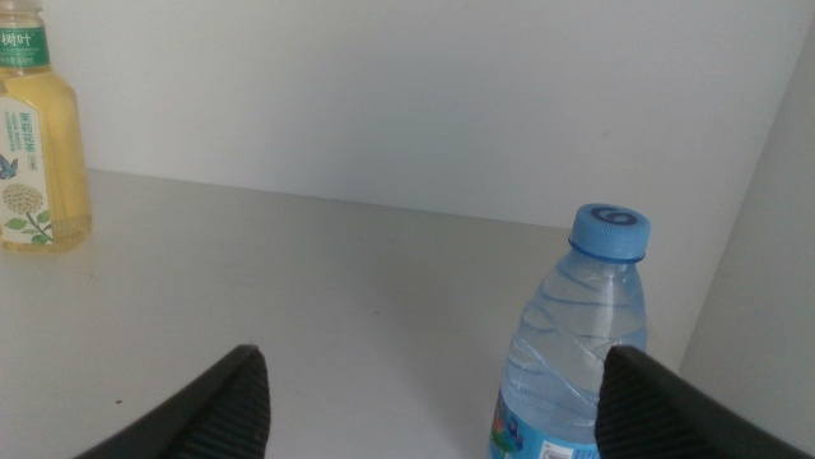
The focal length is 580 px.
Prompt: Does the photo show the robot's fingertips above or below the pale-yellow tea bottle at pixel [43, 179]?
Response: The robot's fingertips appear below the pale-yellow tea bottle at pixel [43, 179] in the photo.

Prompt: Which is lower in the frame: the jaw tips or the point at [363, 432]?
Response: The point at [363, 432] is lower in the frame.

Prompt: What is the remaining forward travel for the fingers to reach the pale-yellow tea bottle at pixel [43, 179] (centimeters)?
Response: About 33.7 centimeters, forward only.

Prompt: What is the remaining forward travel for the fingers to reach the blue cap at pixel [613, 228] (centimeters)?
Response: About 11.9 centimeters, forward only.

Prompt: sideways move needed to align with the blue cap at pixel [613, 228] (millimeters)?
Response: Roughly 76 millimeters to the right.

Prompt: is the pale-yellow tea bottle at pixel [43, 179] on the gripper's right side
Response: No

